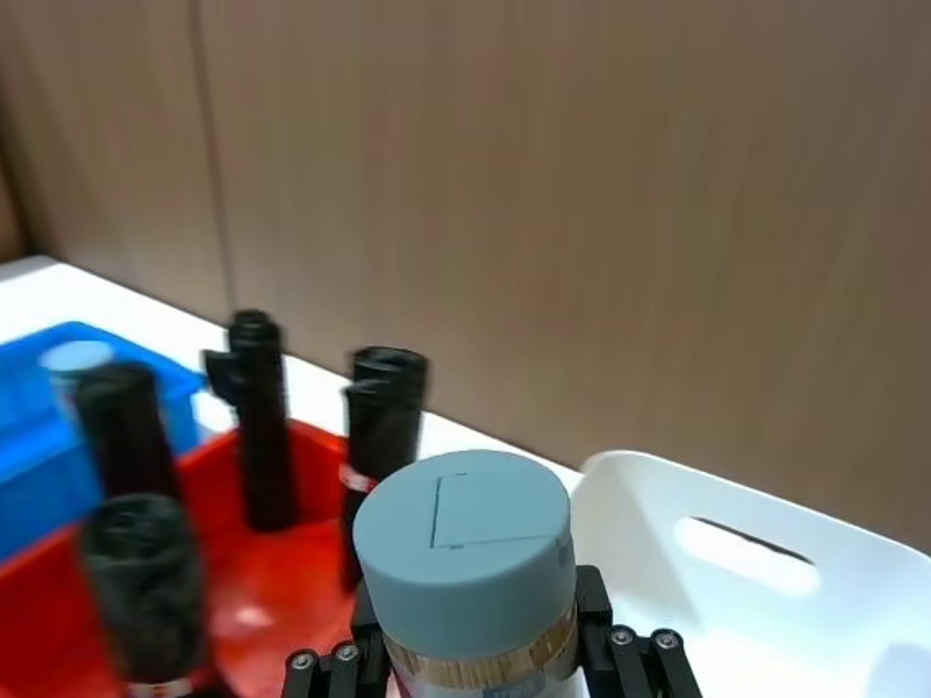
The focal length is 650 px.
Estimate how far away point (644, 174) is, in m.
0.418
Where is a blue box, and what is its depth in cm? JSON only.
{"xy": [18, 471], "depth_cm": 40.3}
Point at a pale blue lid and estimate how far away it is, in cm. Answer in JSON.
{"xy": [463, 533], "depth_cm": 12.4}
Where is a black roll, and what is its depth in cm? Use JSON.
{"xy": [143, 564], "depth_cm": 22.8}
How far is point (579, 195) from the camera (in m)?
0.449
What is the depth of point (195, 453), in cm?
43.0
